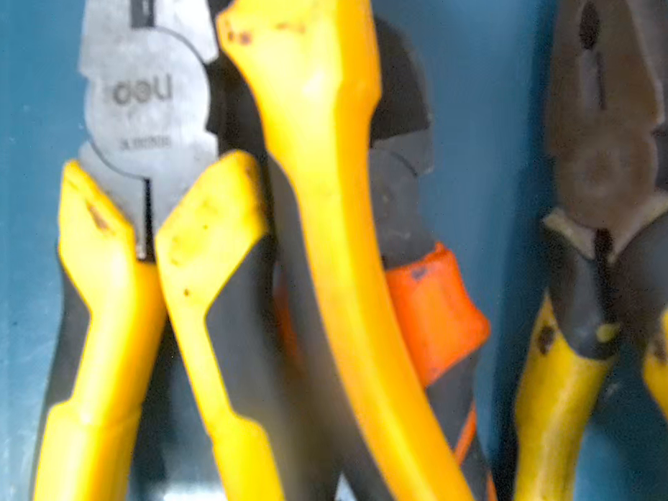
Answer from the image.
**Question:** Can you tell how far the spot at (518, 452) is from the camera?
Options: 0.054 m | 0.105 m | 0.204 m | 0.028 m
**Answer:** 0.105 m

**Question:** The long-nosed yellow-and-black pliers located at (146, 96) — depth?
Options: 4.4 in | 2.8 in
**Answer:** 2.8 in

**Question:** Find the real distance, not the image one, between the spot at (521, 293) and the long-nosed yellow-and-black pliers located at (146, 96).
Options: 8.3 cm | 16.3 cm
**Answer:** 8.3 cm

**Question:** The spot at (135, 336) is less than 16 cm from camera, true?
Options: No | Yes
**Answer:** Yes

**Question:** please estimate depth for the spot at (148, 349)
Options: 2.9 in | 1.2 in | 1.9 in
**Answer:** 2.9 in

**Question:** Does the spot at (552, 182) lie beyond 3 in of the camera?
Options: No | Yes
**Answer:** Yes

